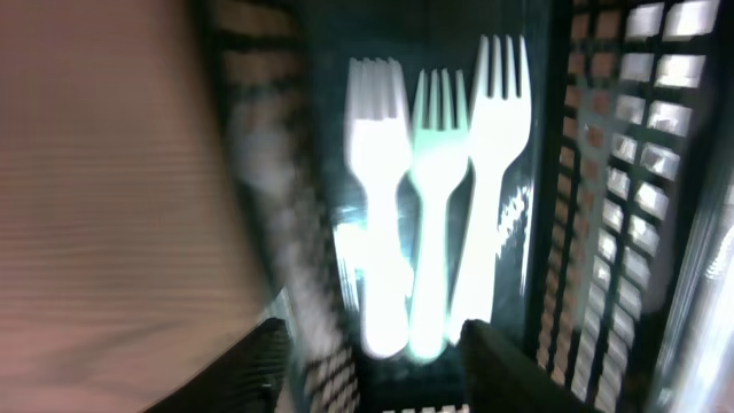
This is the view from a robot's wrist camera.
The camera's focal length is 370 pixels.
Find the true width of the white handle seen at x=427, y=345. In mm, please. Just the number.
17

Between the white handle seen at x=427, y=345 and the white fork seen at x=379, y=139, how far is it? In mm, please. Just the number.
129

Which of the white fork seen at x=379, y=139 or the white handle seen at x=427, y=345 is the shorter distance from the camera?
white fork

